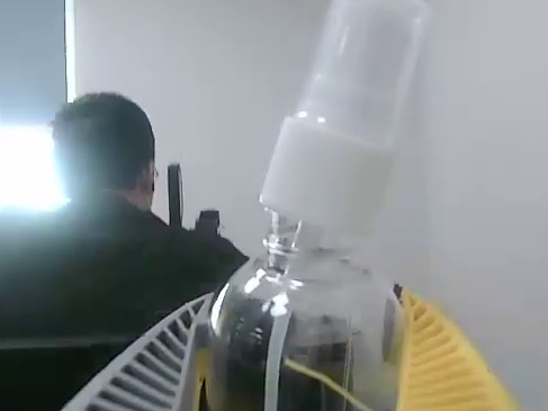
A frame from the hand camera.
How far into the scene is the point at <188, 21>, counting from the camera?
Options: 8.3 ft | 13.8 ft | 5.0 ft | 22.8 ft
5.0 ft
Is the point at <240, 21> nearer the camera than the point at <154, 404>, or is it the reverse?
Options: the point at <240, 21> | the point at <154, 404>
the point at <154, 404>
Estimate how far the point at <188, 21> lies from the point at <154, 404> in the physical scene.
Options: 5.2 ft | 11.3 ft
5.2 ft
Work out how far the point at <546, 235> is from the camera's viewpoint.
Options: 3.1 ft | 1.4 ft | 0.6 ft | 6.7 ft
3.1 ft
Compute the depth of the point at <244, 56> in camera coordinates.
Options: 9.6 ft | 5.0 ft
5.0 ft
